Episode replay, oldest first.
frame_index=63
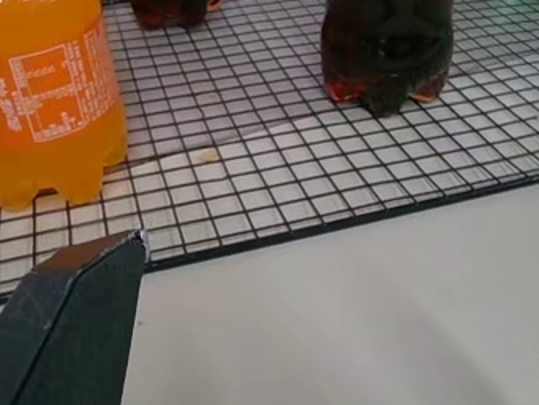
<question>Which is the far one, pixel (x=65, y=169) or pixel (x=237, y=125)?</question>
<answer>Pixel (x=237, y=125).</answer>
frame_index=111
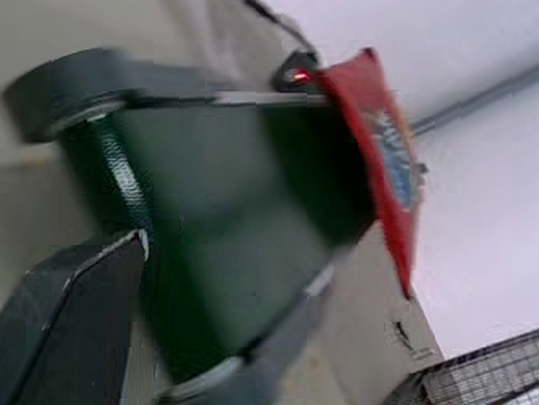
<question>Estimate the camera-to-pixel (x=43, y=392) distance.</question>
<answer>6.7 centimetres.</answer>
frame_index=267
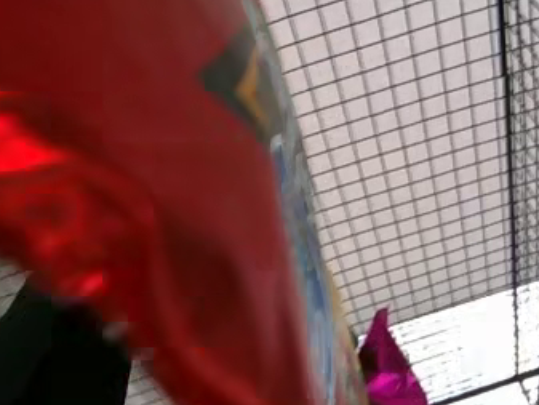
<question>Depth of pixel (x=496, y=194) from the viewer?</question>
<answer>59.6 centimetres.</answer>
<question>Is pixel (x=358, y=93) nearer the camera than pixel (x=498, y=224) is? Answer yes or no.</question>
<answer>Yes.</answer>
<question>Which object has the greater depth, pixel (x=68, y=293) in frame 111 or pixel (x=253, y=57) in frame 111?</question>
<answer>Pixel (x=253, y=57) in frame 111.</answer>
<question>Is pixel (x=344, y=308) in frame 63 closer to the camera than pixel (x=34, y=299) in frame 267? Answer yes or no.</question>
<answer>No.</answer>
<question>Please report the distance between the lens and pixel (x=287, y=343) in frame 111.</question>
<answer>19.5 centimetres.</answer>
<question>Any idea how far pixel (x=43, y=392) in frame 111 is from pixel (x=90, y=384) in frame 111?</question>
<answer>1.3 centimetres.</answer>
